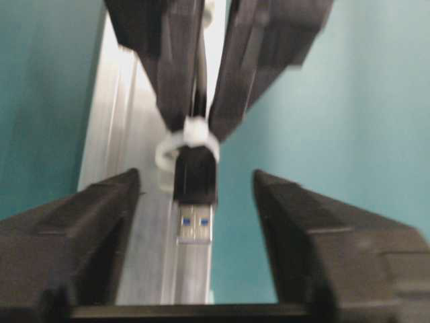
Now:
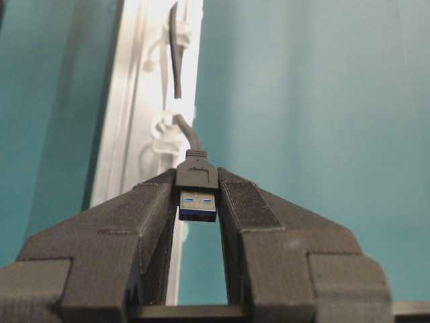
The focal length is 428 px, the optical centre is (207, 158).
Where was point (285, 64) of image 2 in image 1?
[345, 50]
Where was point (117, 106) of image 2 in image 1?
[105, 119]
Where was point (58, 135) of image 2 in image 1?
[23, 161]
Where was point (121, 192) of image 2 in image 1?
hidden
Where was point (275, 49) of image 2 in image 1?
[329, 28]
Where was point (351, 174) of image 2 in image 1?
out of view
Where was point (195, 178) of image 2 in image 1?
moved
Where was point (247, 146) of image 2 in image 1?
[296, 170]
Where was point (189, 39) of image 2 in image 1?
[209, 15]
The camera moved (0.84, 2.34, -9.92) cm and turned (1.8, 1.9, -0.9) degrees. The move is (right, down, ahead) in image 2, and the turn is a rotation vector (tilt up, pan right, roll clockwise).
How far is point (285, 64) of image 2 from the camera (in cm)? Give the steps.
Same point in image 1: (345, 50)
Lens distortion: small
Without the rotation = (345, 50) rotated by (-1.8, -1.9, 0.9) degrees = (330, 67)
Disparity in x = 330 - 285 = 45 px
Pixels from centre = 330 - 207 = 123 px
Depth = (focal length · move right - pixels from centre · move ahead) / disparity = (428 · 0.84 - 123 · (-9.92)) / 45 = (359.52 - (-1220.16)) / 45 = 1579.68 / 45 = 35.1 cm
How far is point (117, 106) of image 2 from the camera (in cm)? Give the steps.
Same point in image 1: (105, 119)
Lens distortion: small
Without the rotation = (105, 119) rotated by (-1.8, -1.9, 0.9) degrees = (91, 131)
Disparity in x = 91 - 117 = -26 px
Pixels from centre = 91 - 207 = -116 px
Depth = (focal length · move right - pixels from centre · move ahead) / disparity = (428 · 0.84 - (-116) · (-9.92)) / (-26) = (359.52 - 1150.72) / (-26) = -791.2 / (-26) = 30.4 cm
